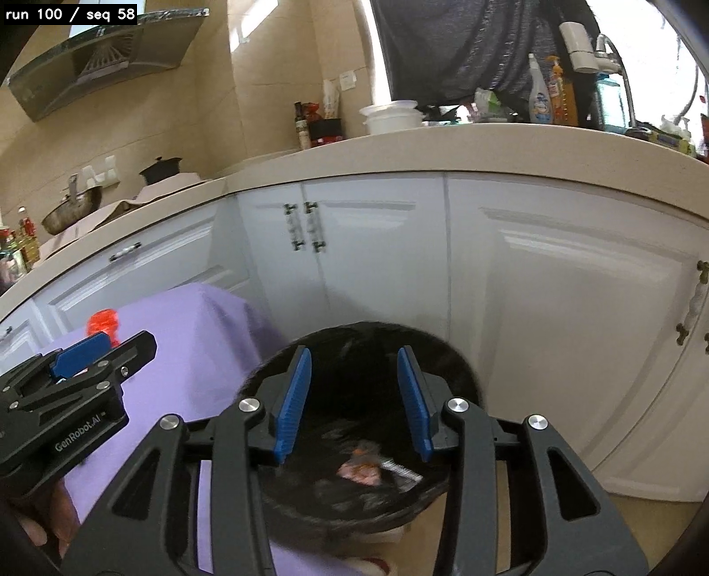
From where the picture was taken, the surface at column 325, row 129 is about 0.971 meters away.
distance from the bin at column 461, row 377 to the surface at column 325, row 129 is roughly 1.042 meters
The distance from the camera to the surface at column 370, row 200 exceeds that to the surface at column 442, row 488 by 0.312 meters.
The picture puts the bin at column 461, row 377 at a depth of 0.271 meters.
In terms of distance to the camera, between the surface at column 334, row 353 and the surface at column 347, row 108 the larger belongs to the surface at column 347, row 108.
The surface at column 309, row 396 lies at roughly 0.373 meters from the camera.
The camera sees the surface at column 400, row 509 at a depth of 0.146 meters.
